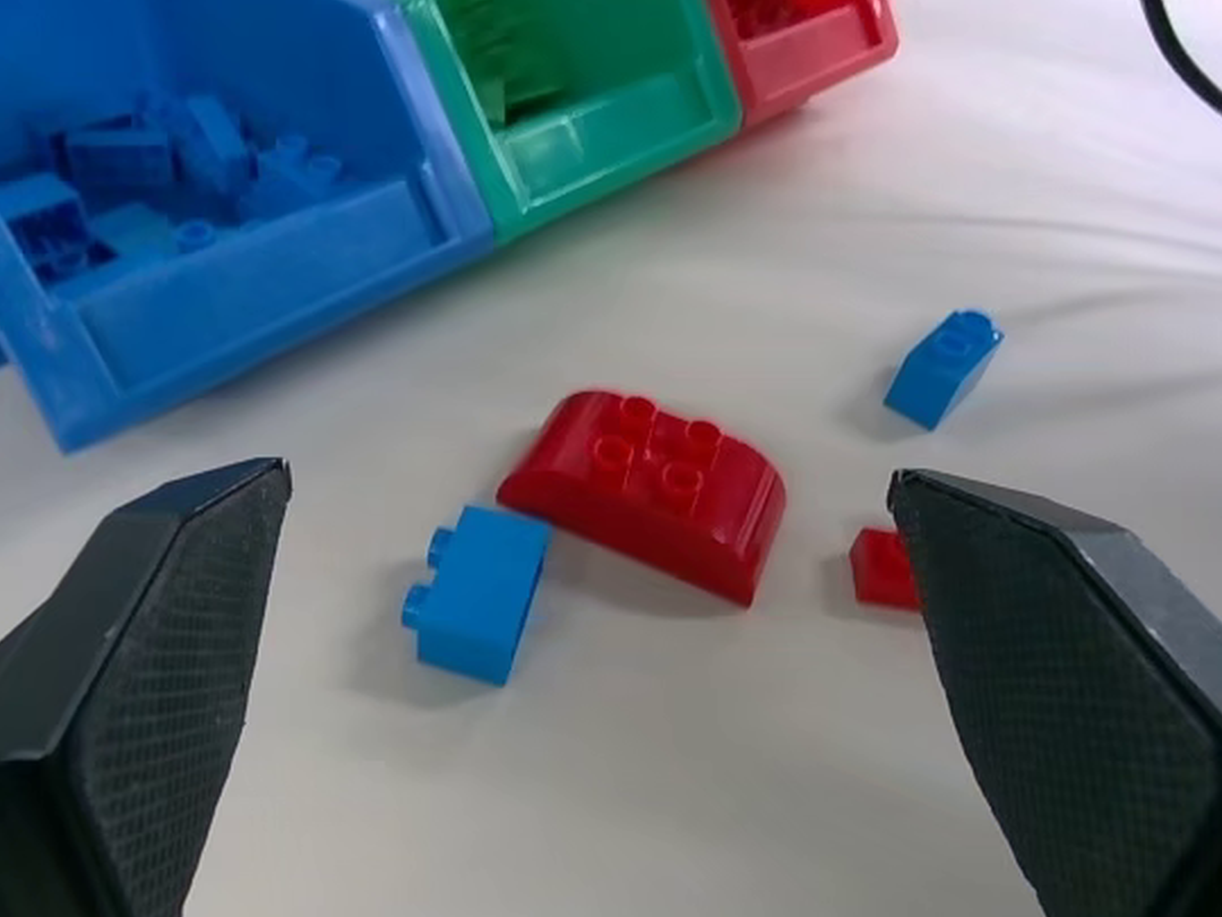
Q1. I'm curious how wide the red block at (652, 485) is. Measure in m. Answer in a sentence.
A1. The real-world width of the red block at (652, 485) is close to 0.035 metres.

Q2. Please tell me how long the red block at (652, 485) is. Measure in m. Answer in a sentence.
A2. End to end, the red block at (652, 485) spans about 0.059 metres.

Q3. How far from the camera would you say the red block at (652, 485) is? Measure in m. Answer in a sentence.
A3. From the lens, the red block at (652, 485) is about 0.200 metres away.

